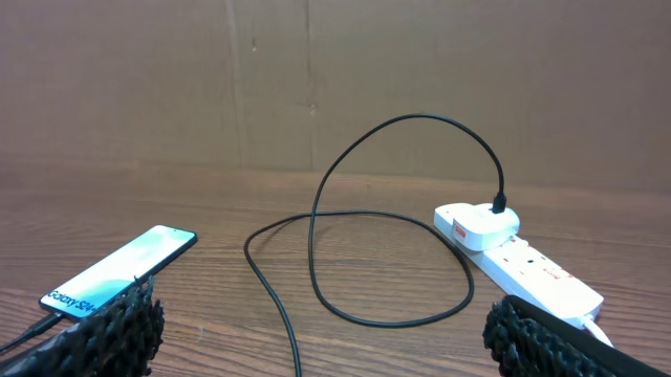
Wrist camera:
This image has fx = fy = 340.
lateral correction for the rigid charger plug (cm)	16 to the right
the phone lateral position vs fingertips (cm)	24 to the left
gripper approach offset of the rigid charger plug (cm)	24
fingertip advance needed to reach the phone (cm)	24
